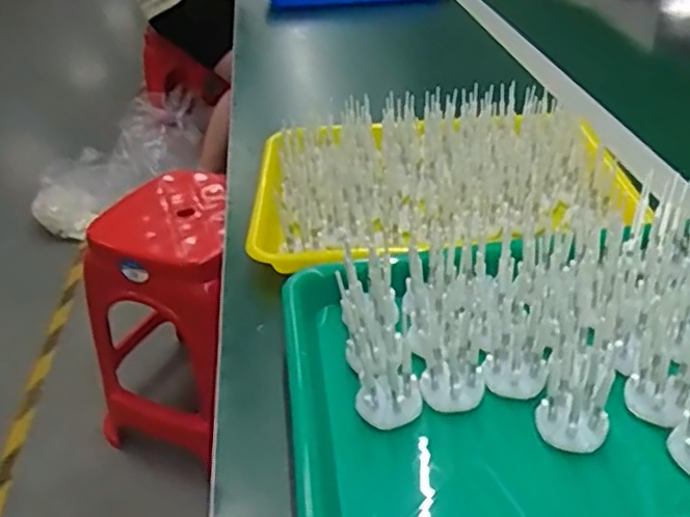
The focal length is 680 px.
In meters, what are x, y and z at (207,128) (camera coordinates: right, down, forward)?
(-0.360, -0.341, 1.786)

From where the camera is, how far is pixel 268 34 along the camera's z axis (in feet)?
4.036

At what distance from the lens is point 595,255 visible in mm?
455

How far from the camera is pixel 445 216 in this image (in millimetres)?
573

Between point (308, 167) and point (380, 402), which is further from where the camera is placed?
point (308, 167)

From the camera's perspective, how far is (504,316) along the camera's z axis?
1.415 ft

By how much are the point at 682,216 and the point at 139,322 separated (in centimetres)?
104.8

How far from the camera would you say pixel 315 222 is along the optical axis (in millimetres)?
591

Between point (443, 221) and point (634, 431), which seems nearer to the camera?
point (634, 431)

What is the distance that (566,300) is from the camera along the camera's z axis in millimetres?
433

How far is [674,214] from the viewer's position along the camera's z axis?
1.570 ft

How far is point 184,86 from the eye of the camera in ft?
5.933

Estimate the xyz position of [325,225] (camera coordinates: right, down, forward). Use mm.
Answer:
(-16, -28, 578)

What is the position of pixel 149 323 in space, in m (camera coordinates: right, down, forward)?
(-0.381, 0.126, 1.330)

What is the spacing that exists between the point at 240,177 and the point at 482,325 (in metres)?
0.388

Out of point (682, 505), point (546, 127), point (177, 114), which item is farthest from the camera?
point (177, 114)

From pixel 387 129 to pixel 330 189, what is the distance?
0.098 meters

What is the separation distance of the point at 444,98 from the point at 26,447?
1.046 m

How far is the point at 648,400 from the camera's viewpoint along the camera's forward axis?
0.391 m

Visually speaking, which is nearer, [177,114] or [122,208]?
[122,208]

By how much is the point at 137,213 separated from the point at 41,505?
508 millimetres

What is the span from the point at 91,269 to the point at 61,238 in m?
0.687

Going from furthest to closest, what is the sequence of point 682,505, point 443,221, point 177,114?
1. point 177,114
2. point 443,221
3. point 682,505
